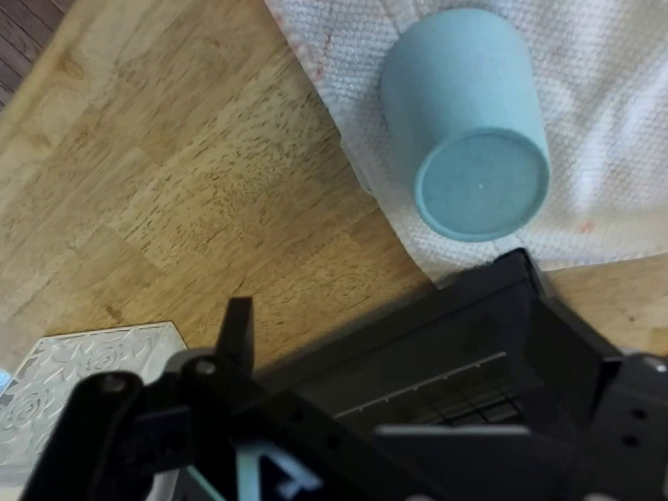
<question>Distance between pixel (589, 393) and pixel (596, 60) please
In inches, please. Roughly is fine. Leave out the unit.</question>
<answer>10</answer>
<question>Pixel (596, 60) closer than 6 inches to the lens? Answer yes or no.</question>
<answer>no</answer>
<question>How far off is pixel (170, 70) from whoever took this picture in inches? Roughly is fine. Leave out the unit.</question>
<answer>13</answer>
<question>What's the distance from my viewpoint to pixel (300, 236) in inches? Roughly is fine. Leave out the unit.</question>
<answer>16</answer>
